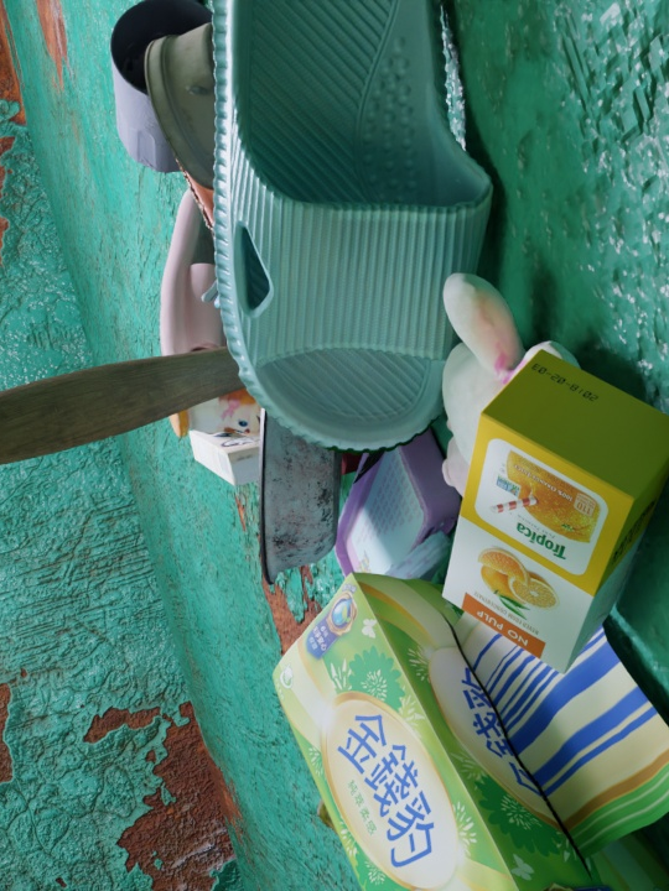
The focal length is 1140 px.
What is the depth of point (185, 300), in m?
0.85
